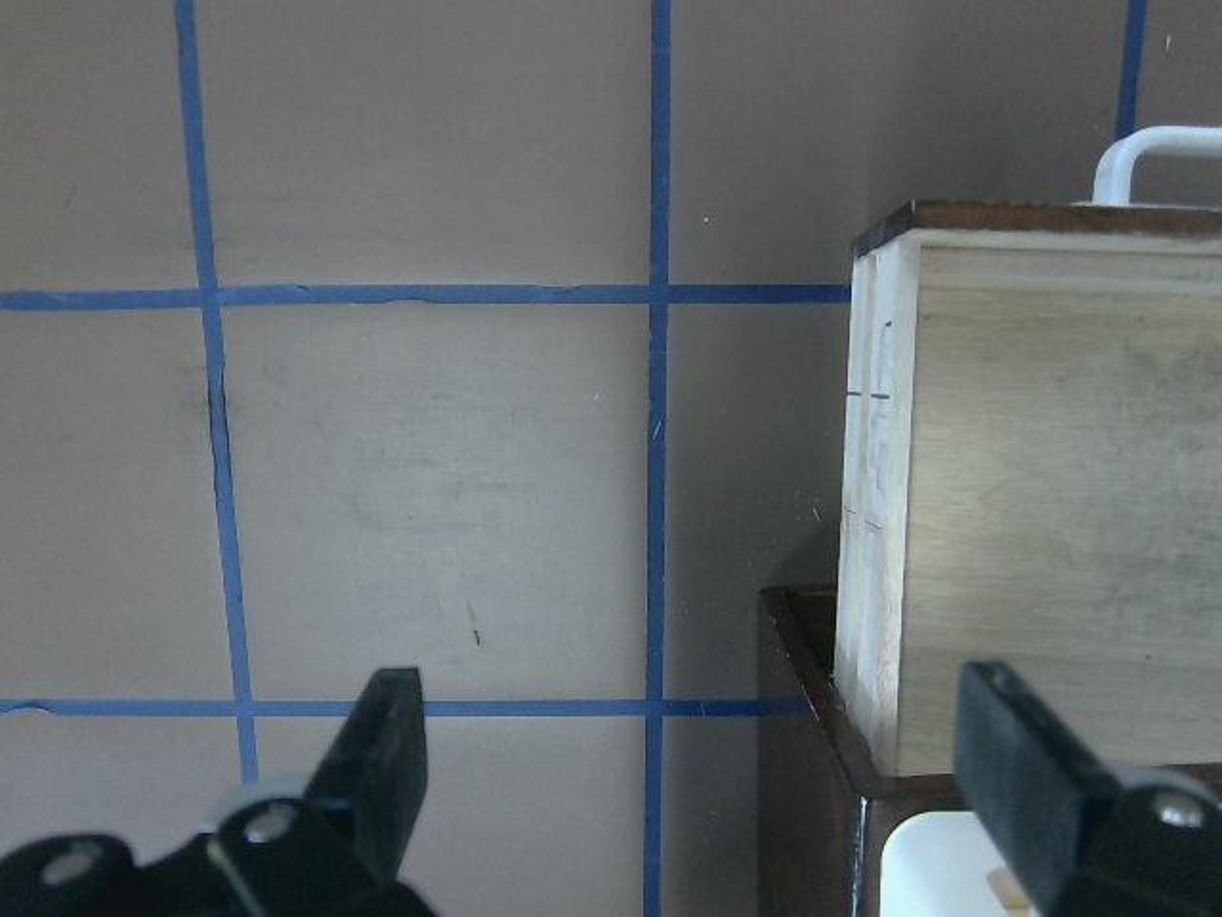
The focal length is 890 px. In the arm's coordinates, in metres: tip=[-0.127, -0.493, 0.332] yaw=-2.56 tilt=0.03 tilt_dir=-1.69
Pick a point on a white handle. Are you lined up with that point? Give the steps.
White handle: pixel (1173, 142)
Where the gripper would land: (649, 416)
Error right in the picture ≈ 0.190 m
Error up in the picture ≈ 0.118 m
Picture right, in the arm's axes = (cos(yaw), sin(yaw)) = (cos(-2.56), sin(-2.56)) = (-0.836, -0.549)
Picture up, in the arm's axes = (-sin(yaw), cos(yaw)) = (0.549, -0.836)
Move = error right * picture right + error up * picture up = 0.190 * (-0.836, -0.549) + 0.118 * (0.549, -0.836) = (-0.094, -0.203) m
New position = tip + move = (-0.127, -0.493) + (-0.094, -0.203) = (-0.221, -0.696) m
Distance to move = sqrt((-0.094)^2 + (-0.203)^2) = 0.224 m
Lined up (within 0.02 m)? 0.224 >= 0.02, so no
